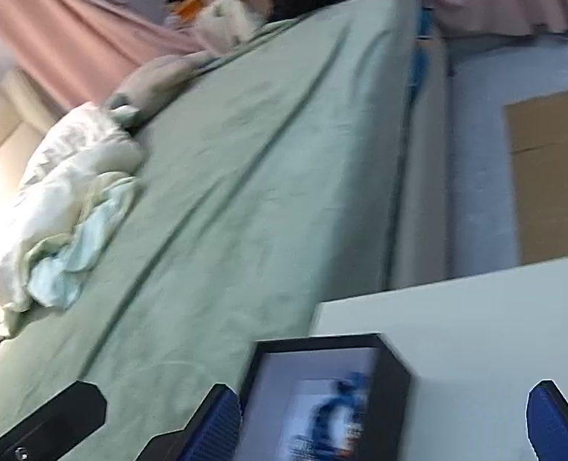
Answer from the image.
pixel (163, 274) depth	26.2 inches
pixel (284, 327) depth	16.7 inches
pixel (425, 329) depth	12.6 inches
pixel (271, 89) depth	39.1 inches
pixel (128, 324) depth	24.7 inches
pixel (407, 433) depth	10.7 inches
